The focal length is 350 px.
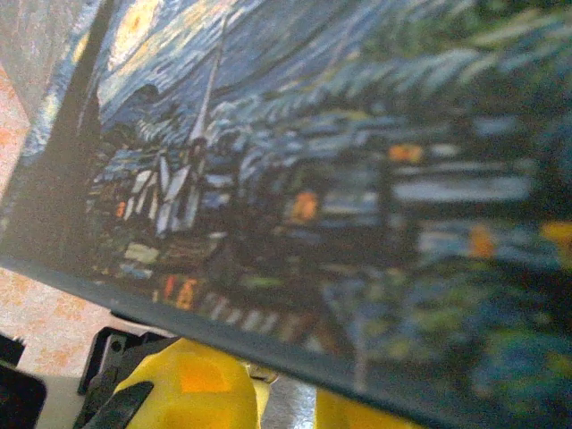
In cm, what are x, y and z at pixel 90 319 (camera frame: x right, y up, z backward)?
(-34.6, -18.8, -60.3)

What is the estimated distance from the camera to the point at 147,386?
62mm

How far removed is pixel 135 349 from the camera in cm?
16.7

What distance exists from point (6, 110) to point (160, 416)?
25.31 inches

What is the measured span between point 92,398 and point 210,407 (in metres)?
0.137

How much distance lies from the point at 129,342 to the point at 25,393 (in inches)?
2.17

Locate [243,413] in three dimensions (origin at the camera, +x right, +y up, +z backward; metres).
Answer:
(-0.008, -0.034, -0.059)

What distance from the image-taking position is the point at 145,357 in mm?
160

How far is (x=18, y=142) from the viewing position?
0.528m

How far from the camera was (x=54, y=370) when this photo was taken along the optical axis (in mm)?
562

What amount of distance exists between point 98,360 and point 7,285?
1.520 ft

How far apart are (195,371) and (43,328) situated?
0.632 meters

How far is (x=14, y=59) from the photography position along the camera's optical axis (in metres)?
0.406

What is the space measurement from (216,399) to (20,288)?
0.622 metres

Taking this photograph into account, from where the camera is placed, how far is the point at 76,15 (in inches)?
11.33

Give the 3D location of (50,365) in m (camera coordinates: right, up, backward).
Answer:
(-0.386, -0.248, -0.559)

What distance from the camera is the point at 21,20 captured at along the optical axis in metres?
0.356

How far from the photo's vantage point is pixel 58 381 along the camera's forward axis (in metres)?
0.167
